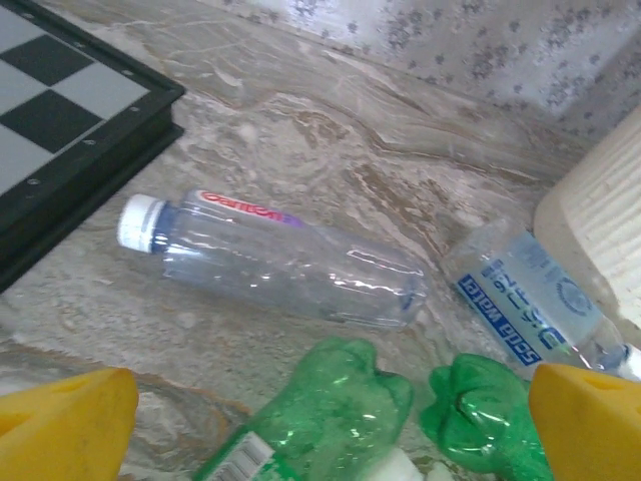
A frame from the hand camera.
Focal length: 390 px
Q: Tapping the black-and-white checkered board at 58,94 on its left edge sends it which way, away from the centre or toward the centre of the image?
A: Toward the centre.
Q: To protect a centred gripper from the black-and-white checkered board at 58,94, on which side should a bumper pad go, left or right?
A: Left.
